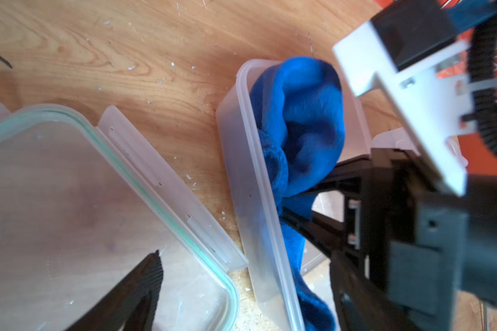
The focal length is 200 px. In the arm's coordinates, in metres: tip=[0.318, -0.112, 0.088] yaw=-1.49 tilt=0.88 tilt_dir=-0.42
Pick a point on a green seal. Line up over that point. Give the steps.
Green seal: pixel (49, 208)
Going straight down, the gripper lands at: (202, 244)
Gap right in the picture ≈ -0.091 m
Gap up in the picture ≈ 0.024 m
Picture right, in the arm's axes = (cos(yaw), sin(yaw)) = (cos(-1.49), sin(-1.49)) = (0.081, -0.997)
Picture up, in the arm's axes = (-sin(yaw), cos(yaw)) = (0.997, 0.081)
Move = gap right × picture right + gap up × picture up = -0.091 × (0.081, -0.997) + 0.024 × (0.997, 0.081) = (0.017, 0.093) m
New position = tip + move = (0.318, -0.112) + (0.017, 0.093) = (0.335, -0.019) m
Distance to move = √(0.017² + 0.093²) = 0.095 m
Lined up before the move (within 0.02 m)? 0.095 ≥ 0.02, so no
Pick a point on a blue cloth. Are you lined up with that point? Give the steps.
Blue cloth: pixel (296, 114)
Going straight down, the gripper lands at: (202, 244)
Gap right in the picture ≈ 0.048 m
Gap up in the picture ≈ 0.086 m
Picture right, in the arm's axes = (cos(yaw), sin(yaw)) = (cos(-1.49), sin(-1.49)) = (0.081, -0.997)
Picture up, in the arm's axes = (-sin(yaw), cos(yaw)) = (0.997, 0.081)
Move = gap right × picture right + gap up × picture up = 0.048 × (0.081, -0.997) + 0.086 × (0.997, 0.081) = (0.090, -0.041) m
New position = tip + move = (0.318, -0.112) + (0.090, -0.041) = (0.408, -0.153) m
Distance to move = √(0.090² + (-0.041)²) = 0.099 m
Lined up (within 0.02 m)? 0.099 ≥ 0.02, so no
